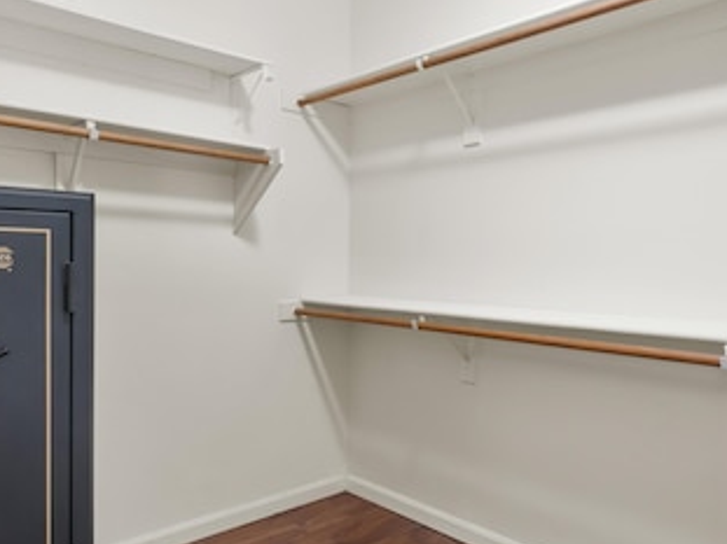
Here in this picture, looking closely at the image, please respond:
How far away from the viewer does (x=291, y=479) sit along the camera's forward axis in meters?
3.11

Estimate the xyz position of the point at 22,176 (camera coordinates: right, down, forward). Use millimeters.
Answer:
(-1162, -336, 2412)

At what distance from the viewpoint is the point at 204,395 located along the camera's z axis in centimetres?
284

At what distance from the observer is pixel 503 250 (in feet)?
8.25

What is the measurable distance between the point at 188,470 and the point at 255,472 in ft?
1.06

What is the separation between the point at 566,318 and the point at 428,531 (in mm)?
1327

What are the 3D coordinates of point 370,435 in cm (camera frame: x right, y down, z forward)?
(6, 81, 319)

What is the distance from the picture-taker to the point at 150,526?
2.71 m

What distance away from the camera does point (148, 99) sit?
8.78ft

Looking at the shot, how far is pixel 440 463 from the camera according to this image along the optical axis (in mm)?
2821

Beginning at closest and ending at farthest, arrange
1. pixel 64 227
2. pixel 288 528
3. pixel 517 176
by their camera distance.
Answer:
pixel 64 227 → pixel 517 176 → pixel 288 528

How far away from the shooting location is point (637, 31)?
2.02 meters

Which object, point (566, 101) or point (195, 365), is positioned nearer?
point (566, 101)

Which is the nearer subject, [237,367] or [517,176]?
[517,176]

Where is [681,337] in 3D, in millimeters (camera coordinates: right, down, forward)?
(886, 181, 1646)

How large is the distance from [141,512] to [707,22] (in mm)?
2735

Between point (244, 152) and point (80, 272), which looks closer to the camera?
point (80, 272)

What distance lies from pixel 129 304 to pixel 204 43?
3.70 feet

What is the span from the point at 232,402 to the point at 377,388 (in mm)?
685

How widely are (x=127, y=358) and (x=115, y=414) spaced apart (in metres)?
0.22

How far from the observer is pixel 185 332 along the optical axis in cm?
278

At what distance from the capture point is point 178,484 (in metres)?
2.78

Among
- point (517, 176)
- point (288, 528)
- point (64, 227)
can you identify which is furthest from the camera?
point (288, 528)
